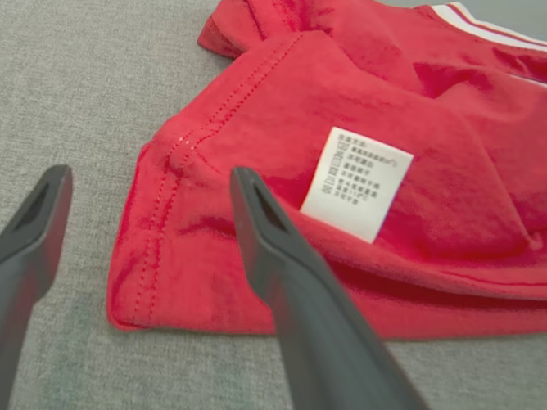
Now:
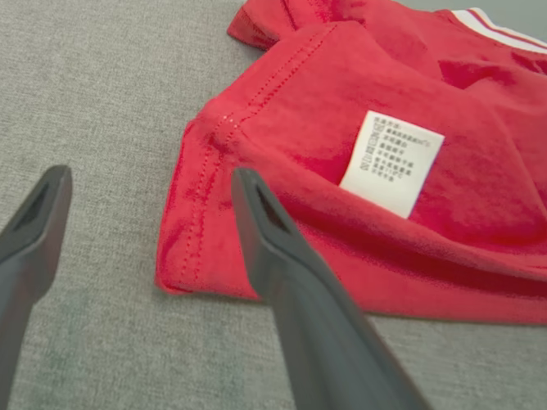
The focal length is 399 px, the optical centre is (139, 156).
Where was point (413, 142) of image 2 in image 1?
[379, 162]
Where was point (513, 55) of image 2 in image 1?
[494, 51]
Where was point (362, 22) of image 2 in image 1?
[329, 31]
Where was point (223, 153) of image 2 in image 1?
[179, 177]
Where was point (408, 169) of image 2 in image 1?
[373, 191]
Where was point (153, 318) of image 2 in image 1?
[114, 361]
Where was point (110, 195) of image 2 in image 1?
[71, 227]
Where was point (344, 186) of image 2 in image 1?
[305, 210]
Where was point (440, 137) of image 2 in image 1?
[408, 155]
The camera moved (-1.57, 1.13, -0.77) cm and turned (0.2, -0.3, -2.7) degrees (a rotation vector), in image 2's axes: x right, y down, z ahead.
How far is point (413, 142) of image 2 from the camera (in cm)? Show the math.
Same point in image 1: (379, 162)
Lens distortion: small
Without the rotation = (379, 162) rotated by (-0.2, 0.3, 2.7) degrees = (381, 175)
Parallax in y = 175 − 142 = 33 px
Pixels from centre = 175 − 156 = 19 px
Depth = (focal length × move down − pixels from centre × move ahead) / parallax = (399 × 1.13 − 19 × (-0.77)) / 33 = (450.87 − (-14.63)) / 33 = 465.5 / 33 = 14.1 cm
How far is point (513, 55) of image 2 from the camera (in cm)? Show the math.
Same point in image 1: (494, 51)
Lens distortion: too large to triangulate
Estimated depth ≈ 24.2 cm
